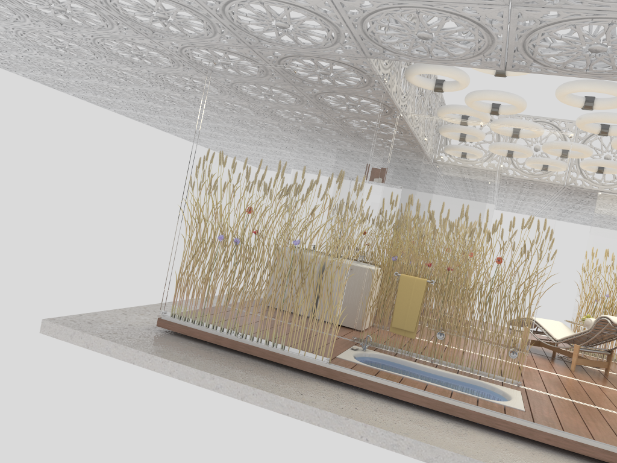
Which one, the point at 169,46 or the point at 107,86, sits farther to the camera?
the point at 107,86

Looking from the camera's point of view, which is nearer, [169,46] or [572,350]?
[169,46]

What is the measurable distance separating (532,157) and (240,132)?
117 inches

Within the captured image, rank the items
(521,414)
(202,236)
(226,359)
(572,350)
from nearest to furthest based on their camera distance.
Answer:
(521,414), (226,359), (202,236), (572,350)

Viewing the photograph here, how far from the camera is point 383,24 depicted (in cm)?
405

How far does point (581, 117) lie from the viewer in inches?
249

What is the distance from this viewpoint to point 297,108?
16.3ft

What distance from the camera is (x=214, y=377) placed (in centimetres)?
437

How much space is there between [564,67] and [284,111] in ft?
7.81

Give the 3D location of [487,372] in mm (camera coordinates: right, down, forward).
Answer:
(1844, 1453, 5497)

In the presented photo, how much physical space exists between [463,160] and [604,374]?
3.78 meters

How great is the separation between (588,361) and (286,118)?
516 centimetres

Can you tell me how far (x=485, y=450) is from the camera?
391 centimetres

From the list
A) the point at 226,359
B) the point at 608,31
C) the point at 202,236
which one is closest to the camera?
the point at 608,31

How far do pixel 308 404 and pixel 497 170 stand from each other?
3.13 meters

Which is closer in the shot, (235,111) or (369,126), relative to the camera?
(369,126)

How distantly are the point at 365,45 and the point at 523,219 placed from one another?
2.41 metres

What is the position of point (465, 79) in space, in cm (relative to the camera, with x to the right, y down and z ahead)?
(167, -162, 568)

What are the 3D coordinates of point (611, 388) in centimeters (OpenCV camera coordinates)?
(357, 184, 628)

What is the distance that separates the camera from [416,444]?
12.5 feet

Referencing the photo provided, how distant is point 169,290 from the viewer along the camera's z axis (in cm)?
532

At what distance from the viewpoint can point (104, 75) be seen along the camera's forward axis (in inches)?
324

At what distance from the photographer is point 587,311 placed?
8.58m
